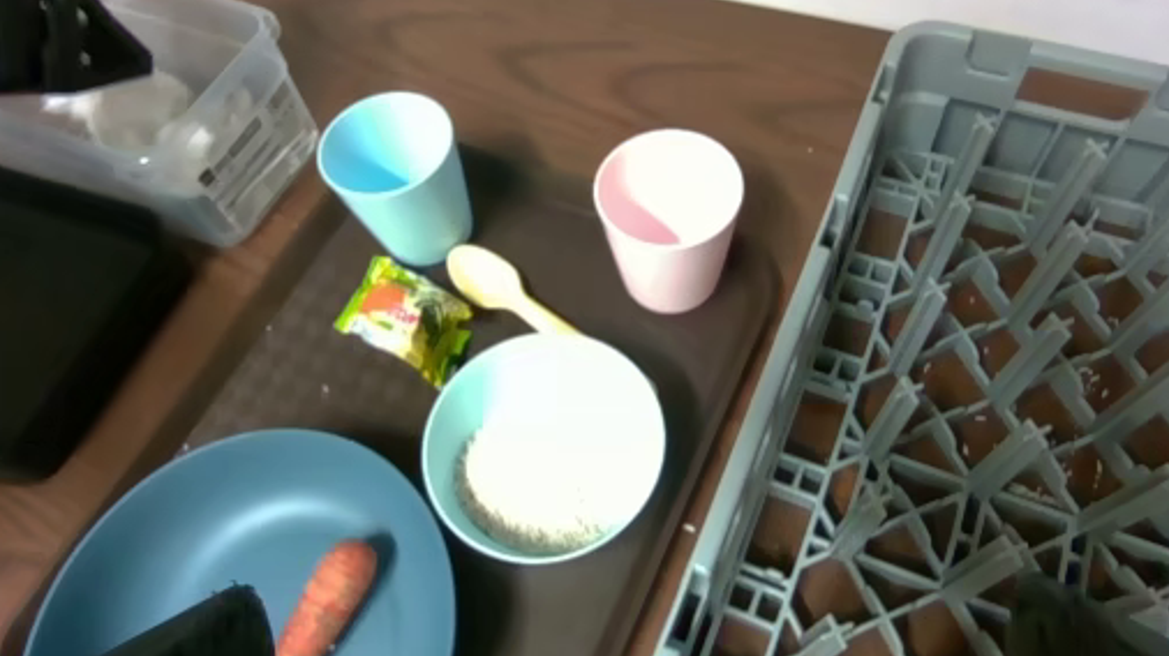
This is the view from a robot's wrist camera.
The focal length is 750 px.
Prompt: Pretend the robot grabs the bowl at <551, 407> and brings it to the carrot. Does the gripper carry it left or right in the frame? Format: JSON
Response: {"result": "left"}

Prompt: Looking at the gripper camera image, is the bowl at <551, 407> wider than 6 cm? Format: JSON
Response: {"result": true}

Prompt: To reach the carrot, which vertical direction in the picture must the bowl at <551, 407> travel? Format: JSON
Response: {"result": "down"}

